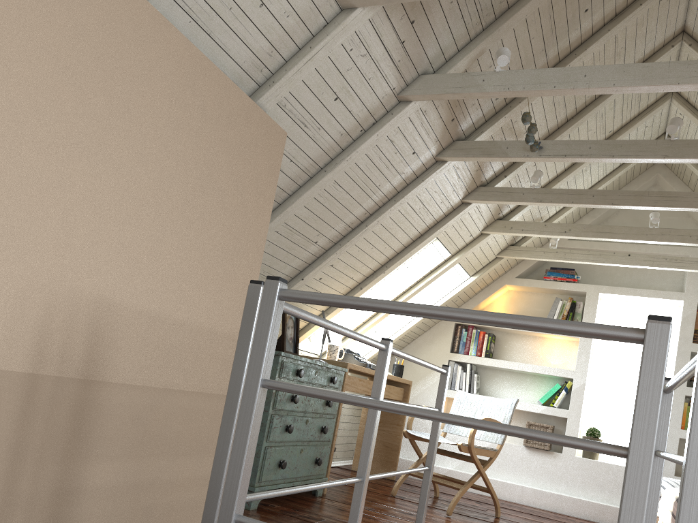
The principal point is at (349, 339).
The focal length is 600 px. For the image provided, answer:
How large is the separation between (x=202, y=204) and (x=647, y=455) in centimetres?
147

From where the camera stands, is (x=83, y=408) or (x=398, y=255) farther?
(x=398, y=255)

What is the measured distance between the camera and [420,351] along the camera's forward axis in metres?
5.35

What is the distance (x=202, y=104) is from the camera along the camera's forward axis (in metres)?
1.80

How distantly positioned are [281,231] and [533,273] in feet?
10.1

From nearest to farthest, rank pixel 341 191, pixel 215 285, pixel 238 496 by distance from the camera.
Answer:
pixel 238 496 → pixel 215 285 → pixel 341 191

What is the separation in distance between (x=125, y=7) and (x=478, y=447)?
10.0 feet

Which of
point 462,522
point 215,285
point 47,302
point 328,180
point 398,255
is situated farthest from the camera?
point 398,255

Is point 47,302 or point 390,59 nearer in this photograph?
point 47,302

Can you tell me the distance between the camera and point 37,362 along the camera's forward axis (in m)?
1.41

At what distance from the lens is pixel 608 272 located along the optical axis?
198 inches

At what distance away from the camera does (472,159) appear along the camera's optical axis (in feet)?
9.77

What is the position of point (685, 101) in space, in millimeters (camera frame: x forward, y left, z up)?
(3775, -2118, 1502)

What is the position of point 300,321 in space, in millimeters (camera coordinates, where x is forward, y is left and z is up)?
(3822, 306, 117)

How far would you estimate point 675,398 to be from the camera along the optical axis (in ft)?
14.8

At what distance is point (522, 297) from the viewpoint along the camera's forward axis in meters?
5.27

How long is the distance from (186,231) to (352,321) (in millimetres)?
2660

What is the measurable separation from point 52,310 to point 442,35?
179cm

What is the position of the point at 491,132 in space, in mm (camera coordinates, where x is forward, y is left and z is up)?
(3038, -724, 1050)

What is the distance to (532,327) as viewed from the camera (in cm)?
93

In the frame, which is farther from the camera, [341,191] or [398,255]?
[398,255]

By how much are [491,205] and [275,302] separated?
305 centimetres

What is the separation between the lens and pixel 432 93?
2.42 metres
